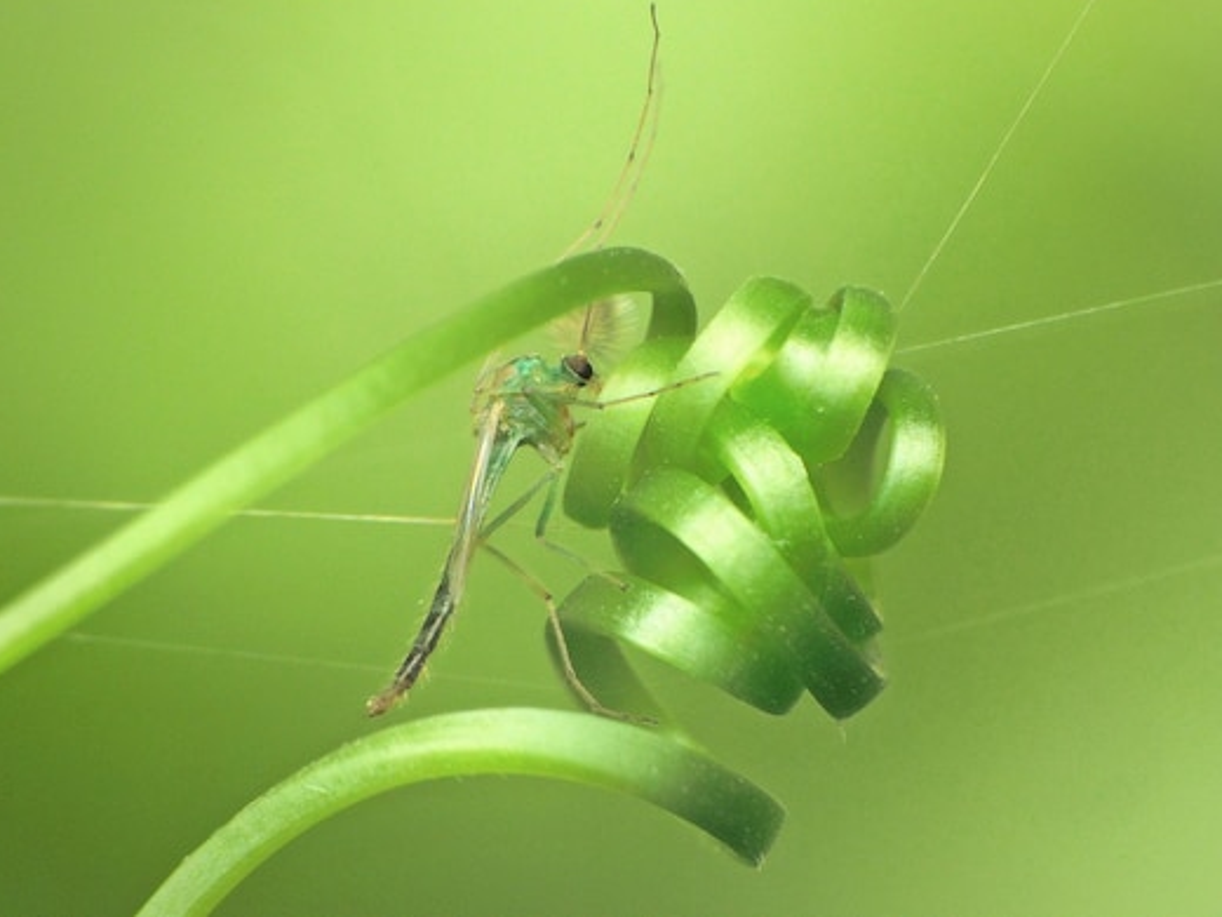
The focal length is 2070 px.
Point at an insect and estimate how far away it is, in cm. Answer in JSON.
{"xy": [529, 422], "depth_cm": 3.4}
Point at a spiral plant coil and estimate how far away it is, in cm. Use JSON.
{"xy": [755, 499], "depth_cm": 2.8}
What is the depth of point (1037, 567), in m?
0.038
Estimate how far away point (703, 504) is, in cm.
2.8
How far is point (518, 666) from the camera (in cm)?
3.7
